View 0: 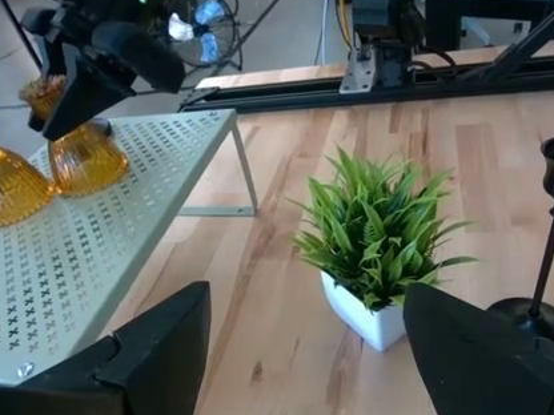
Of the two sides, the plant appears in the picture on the right.
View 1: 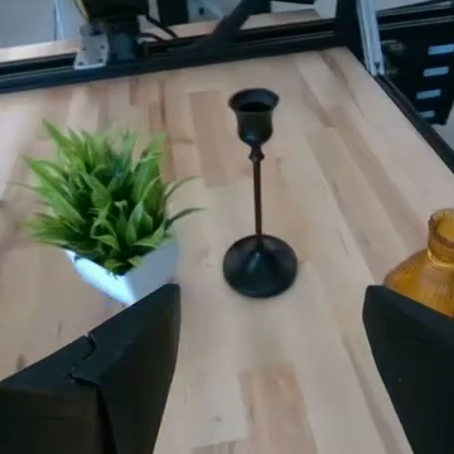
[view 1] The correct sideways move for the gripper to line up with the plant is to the left.
